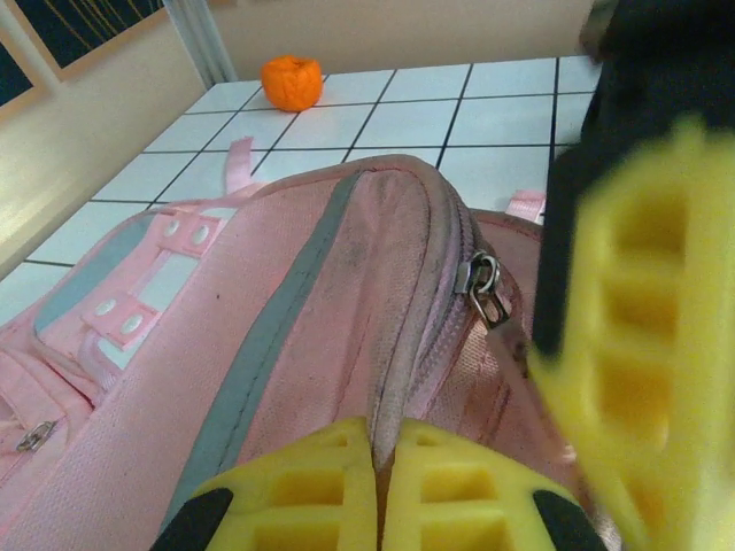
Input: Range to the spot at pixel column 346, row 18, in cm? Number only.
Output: 63
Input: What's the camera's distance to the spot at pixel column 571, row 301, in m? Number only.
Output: 0.07
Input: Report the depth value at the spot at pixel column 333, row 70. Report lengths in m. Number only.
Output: 0.69
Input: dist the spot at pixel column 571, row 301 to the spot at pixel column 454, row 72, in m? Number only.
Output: 0.56
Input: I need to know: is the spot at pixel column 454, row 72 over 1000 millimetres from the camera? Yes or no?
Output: No.
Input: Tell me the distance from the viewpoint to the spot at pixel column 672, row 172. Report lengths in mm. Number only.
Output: 62
